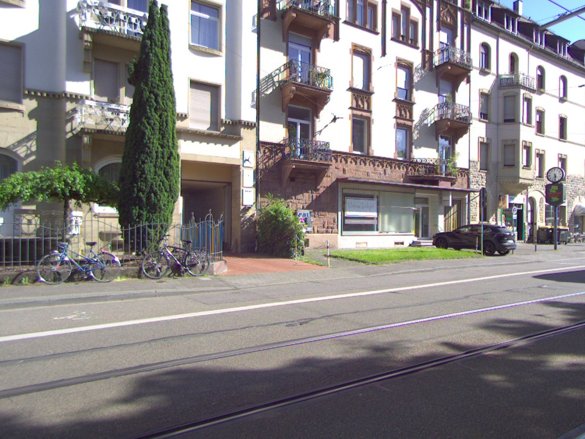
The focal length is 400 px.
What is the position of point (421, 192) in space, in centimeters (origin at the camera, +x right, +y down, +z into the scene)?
(843, -172, 2611)

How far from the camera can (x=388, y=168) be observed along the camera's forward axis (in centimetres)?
2360

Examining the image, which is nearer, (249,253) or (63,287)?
(63,287)

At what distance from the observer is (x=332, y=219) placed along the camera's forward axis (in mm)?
21383

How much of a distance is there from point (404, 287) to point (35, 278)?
28.0ft

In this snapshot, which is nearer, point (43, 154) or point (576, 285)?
point (576, 285)

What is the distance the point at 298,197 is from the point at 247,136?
13.0 feet

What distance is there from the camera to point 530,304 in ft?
24.4

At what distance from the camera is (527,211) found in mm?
32604

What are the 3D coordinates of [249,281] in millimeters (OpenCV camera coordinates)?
(-1118, 1550, 10354)

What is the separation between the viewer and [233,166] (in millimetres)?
18487

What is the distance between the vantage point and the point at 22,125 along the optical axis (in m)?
14.1

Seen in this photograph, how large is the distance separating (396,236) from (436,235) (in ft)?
7.81

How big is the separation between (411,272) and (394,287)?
3.56 meters

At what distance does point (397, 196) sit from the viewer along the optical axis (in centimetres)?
2409

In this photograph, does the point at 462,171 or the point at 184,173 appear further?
the point at 462,171

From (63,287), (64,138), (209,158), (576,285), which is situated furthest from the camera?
(209,158)

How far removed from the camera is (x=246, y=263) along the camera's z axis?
13.3 meters

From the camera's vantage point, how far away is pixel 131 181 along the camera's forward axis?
10.7 m

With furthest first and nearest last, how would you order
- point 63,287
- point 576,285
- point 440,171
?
point 440,171, point 576,285, point 63,287

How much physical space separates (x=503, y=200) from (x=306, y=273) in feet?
74.3

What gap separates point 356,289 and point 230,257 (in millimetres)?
6864

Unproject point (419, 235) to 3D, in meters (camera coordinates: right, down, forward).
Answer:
(8.31, 1.03, 26.01)
